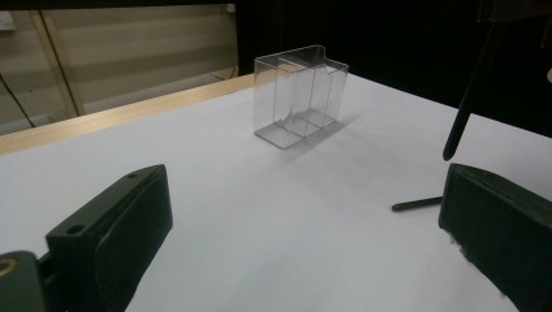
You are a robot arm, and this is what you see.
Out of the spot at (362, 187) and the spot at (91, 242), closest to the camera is the spot at (91, 242).
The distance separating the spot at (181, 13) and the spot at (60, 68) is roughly 59 cm.
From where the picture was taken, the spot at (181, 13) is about 137 cm away.
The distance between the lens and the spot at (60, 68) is 118 cm.
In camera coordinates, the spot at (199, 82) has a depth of 161 cm.
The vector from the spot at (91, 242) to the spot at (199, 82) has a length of 166 cm.
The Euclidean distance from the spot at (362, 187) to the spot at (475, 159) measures 18 cm.
